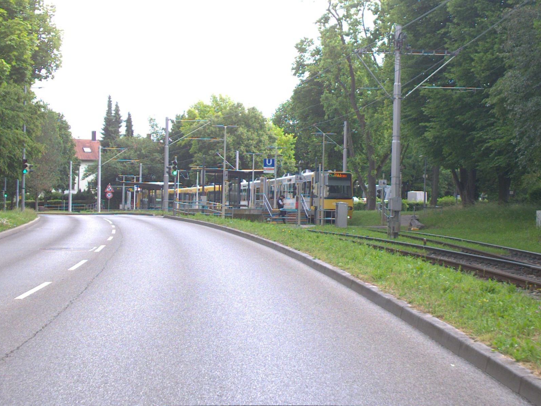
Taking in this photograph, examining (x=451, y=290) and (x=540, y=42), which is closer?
(x=451, y=290)

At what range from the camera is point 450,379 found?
9.15 metres

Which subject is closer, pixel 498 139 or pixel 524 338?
pixel 524 338

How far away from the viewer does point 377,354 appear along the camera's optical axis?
10437 millimetres

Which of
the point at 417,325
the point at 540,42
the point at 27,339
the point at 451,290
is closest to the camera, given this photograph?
the point at 27,339

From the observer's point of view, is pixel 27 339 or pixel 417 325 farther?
pixel 417 325

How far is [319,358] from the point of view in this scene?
10340 millimetres

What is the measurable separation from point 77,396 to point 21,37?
27.5 meters

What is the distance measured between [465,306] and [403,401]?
4.75 metres

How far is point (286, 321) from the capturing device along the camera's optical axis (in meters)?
13.1

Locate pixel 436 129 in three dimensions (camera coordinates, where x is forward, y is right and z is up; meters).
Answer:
(65.72, 9.41, 4.11)

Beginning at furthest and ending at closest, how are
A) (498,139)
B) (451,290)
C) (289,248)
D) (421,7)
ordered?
(421,7) > (498,139) > (289,248) > (451,290)

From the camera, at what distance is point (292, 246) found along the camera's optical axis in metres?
26.8

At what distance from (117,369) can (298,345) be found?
2126mm

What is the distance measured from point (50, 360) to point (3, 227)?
85.9 ft

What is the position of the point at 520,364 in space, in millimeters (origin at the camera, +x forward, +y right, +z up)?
(8956, 1929, -1237)

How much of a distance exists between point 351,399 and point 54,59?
3295cm

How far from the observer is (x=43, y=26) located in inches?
1483

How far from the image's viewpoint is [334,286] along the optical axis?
17.7 metres

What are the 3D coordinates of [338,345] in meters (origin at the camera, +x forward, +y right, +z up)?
(11.04, 0.65, -1.35)

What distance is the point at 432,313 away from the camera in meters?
12.6

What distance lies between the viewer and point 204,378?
9172 mm

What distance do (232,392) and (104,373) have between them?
1.42m
